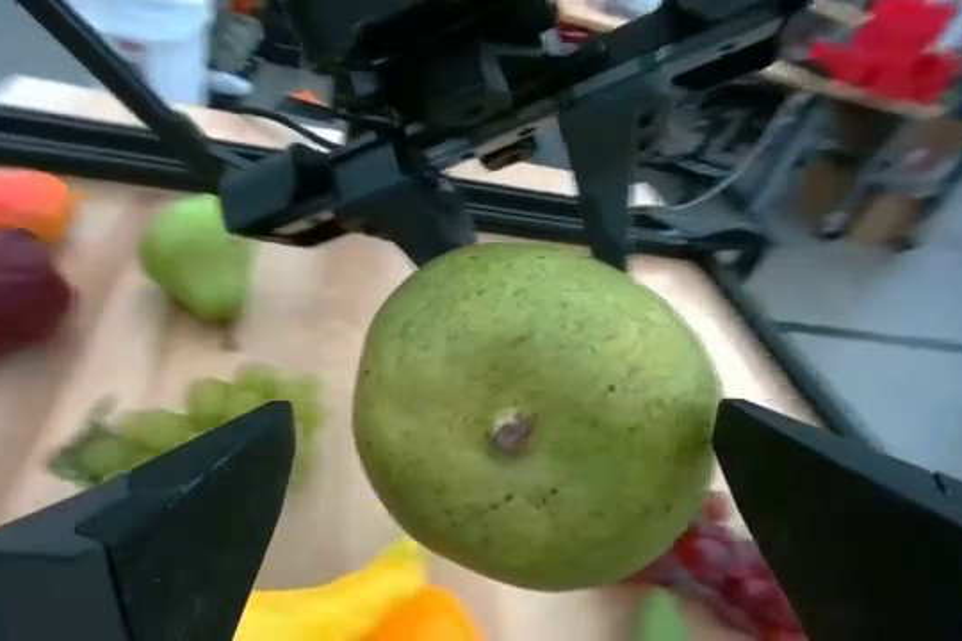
**Question:** If you rotated this photo by 180 degrees, would the green round fruit located at (538, 389) be the lower of the two, compared with the pear located at (193, 257)?
**Answer:** No.

**Question:** Which of the green round fruit located at (538, 389) or the pear located at (193, 257) has the larger y coordinate if y increases upward in the image?
**Answer:** The pear.

**Question:** If this photo were placed immediately to the right of another photo, would the pear located at (193, 257) be closer to the join than to this photo's outer edge?
**Answer:** Yes.

